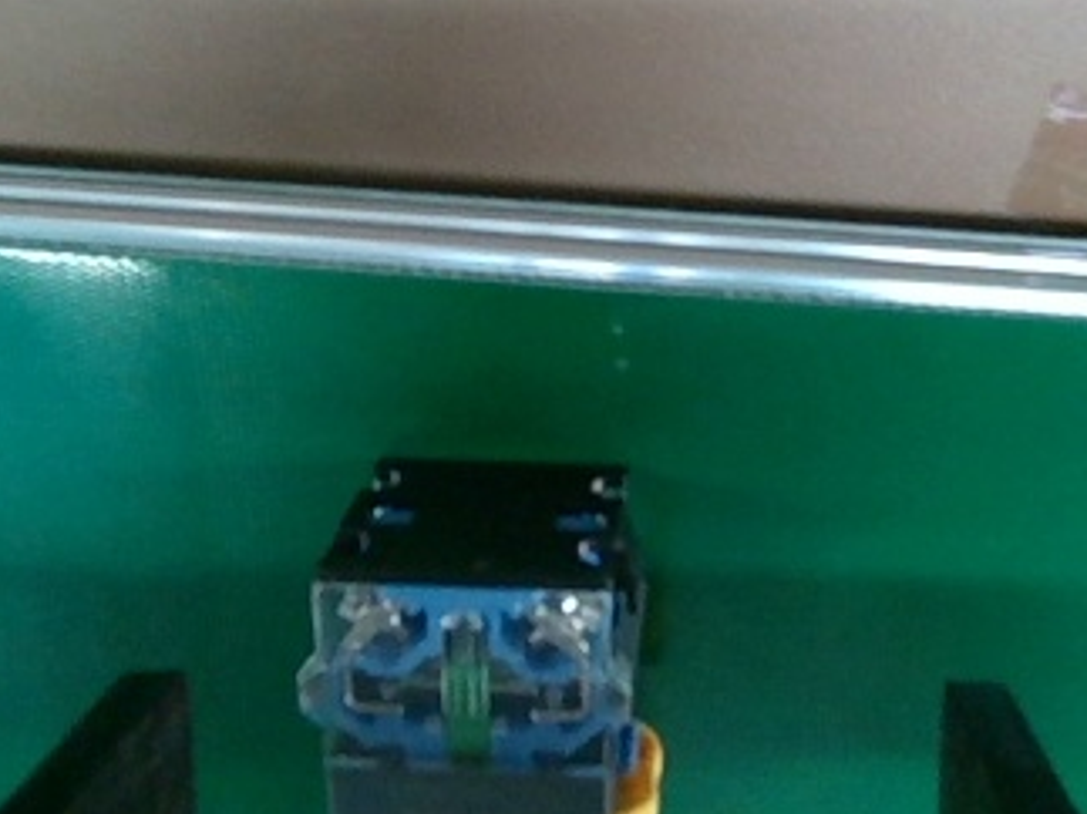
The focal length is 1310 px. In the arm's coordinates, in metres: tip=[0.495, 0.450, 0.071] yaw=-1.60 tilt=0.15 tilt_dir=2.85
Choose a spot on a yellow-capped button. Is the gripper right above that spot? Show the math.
Yellow-capped button: at (472, 724)
Going straight down, the gripper lands at: (578, 717)
Error right in the picture ≈ -0.012 m
Error up in the picture ≈ 0.006 m
Picture right, in the arm's axes = (cos(yaw), sin(yaw)) = (cos(-1.60), sin(-1.60)) = (-0.029, -1.000)
Picture up, in the arm's axes = (-sin(yaw), cos(yaw)) = (1.000, -0.029)
Move = error right × picture right + error up × picture up = -0.012 × (-0.029, -1.000) + 0.006 × (1.000, -0.029) = (0.006, 0.012) m
Target = tip + move = (0.495, 0.450) + (0.006, 0.012) = (0.501, 0.462) m
Distance to move = √(0.006² + 0.012²) = 0.013 m
Lined up (within 0.02 m)? 0.013 < 0.02, so yes
